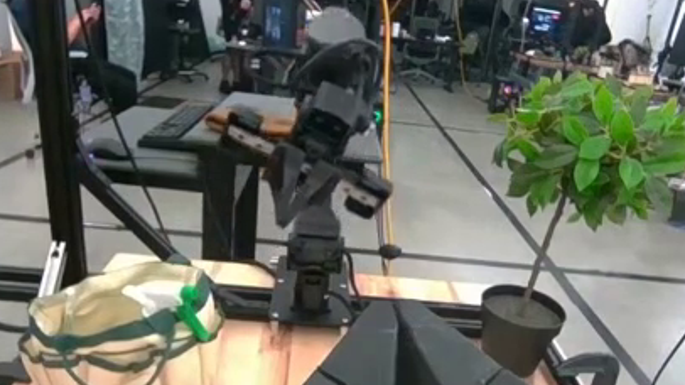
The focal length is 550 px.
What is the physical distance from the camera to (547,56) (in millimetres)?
5738

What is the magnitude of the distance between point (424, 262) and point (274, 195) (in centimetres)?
254.3

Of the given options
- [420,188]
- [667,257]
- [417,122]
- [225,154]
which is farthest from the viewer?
[417,122]

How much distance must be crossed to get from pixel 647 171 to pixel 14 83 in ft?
18.37

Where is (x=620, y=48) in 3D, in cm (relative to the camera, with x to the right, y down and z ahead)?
(262.8, -135.8, 524.4)

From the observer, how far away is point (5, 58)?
4972 mm

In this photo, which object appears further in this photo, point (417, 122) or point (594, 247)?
point (417, 122)

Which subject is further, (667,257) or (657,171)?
(667,257)

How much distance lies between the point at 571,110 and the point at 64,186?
66.1 cm

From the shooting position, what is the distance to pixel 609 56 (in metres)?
5.34

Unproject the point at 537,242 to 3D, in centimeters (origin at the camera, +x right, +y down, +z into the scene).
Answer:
(122.9, 31.7, 342.9)

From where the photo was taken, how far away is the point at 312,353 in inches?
30.48

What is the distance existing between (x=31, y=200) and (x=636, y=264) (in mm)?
3629

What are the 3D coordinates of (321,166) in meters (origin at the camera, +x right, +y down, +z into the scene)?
(-0.021, -0.025, 0.555)

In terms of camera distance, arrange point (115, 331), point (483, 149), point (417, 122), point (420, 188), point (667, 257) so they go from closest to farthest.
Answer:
point (115, 331) < point (667, 257) < point (420, 188) < point (483, 149) < point (417, 122)

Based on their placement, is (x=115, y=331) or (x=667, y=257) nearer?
(x=115, y=331)

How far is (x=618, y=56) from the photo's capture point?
208.05 inches

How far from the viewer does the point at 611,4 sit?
559.7 centimetres

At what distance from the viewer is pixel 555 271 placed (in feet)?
10.09

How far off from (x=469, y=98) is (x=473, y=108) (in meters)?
0.19

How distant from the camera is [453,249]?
10.557 ft

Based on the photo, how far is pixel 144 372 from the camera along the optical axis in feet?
1.97

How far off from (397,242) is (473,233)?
55.1 cm
